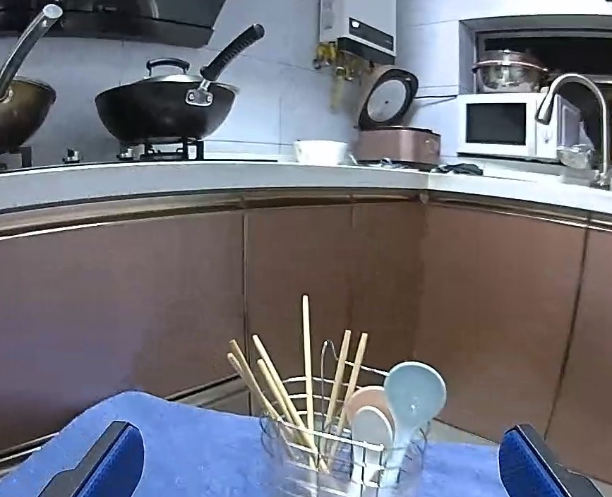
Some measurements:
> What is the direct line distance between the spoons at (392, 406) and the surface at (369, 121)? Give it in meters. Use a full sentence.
Measured in 3D, the distance from the spoons at (392, 406) to the surface at (369, 121) is 1.450 metres.
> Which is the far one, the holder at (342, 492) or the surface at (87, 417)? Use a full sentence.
Measured from the camera, the farther of the holder at (342, 492) and the surface at (87, 417) is the surface at (87, 417).
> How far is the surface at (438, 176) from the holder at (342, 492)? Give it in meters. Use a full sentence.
The Euclidean distance from the surface at (438, 176) to the holder at (342, 492) measures 0.935 metres.
